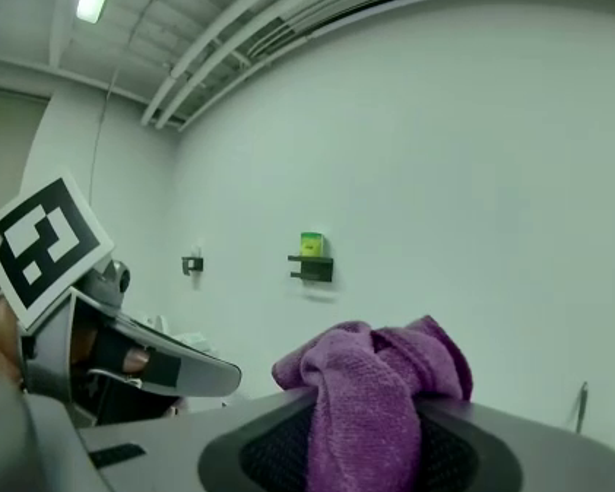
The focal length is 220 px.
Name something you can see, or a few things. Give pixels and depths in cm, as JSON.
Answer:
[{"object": "purple cloth", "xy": [370, 412], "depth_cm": 6.3}]

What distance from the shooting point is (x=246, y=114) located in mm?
1586

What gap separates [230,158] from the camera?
1606mm

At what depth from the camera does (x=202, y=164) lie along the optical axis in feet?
6.311

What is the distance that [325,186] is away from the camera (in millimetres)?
1004

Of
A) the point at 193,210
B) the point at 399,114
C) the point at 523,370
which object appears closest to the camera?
the point at 523,370

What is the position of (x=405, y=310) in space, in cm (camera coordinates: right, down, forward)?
(33.7, 22.2, 69.6)

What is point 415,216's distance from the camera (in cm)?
72.4

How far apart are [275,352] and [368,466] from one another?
1.143 metres

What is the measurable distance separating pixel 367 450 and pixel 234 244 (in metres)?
1.425

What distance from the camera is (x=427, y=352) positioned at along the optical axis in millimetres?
81

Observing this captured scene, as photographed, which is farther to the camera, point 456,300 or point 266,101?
point 266,101

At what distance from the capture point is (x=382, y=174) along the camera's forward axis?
83.4 cm

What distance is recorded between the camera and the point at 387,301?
29.29 inches

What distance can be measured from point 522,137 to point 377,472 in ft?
3.118

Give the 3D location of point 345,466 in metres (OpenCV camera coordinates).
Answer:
(0.009, 0.076, 0.054)

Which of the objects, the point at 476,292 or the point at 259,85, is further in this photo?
the point at 259,85

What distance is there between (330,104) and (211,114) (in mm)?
1537
